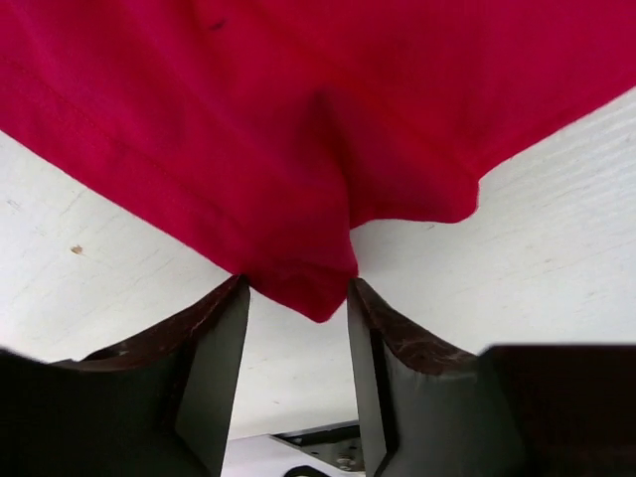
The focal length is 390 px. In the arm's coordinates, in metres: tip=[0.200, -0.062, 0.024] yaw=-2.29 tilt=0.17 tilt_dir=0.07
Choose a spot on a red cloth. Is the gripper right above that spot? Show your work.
Red cloth: at (259, 128)
Where the gripper would land: (298, 278)
Error right in the image ≈ -0.007 m
Error up in the image ≈ 0.067 m
Image right, in the arm's axes = (cos(yaw), sin(yaw)) = (cos(-2.29), sin(-2.29)) = (-0.659, -0.752)
Image up, in the arm's axes = (-sin(yaw), cos(yaw)) = (0.752, -0.659)
Move = error right × image right + error up × image up = -0.007 × (-0.659, -0.752) + 0.067 × (0.752, -0.659) = (0.055, -0.039) m
New position = tip + move = (0.200, -0.062) + (0.055, -0.039) = (0.255, -0.101) m
Length of the move = √(0.055² + (-0.039)²) = 0.067 m
Lined up (within 0.02 m)? 0.067 ≥ 0.02, so no
